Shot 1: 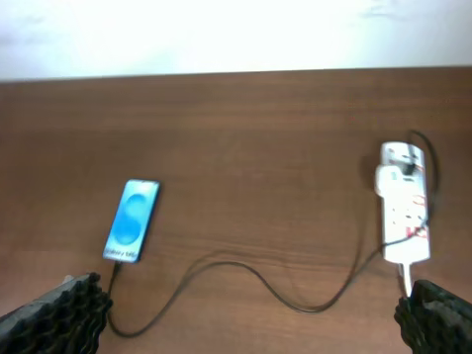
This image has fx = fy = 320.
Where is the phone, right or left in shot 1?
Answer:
Left
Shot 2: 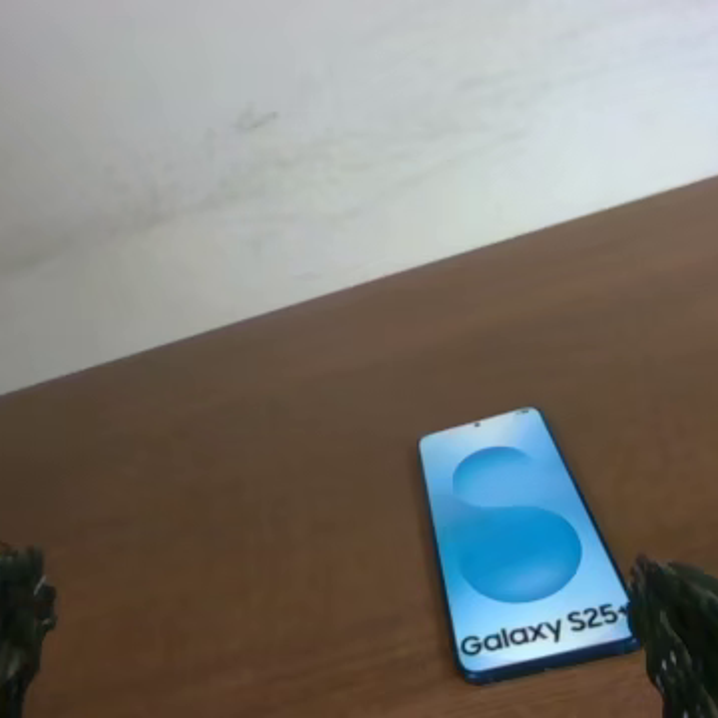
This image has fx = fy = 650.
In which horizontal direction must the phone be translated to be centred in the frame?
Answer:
Left
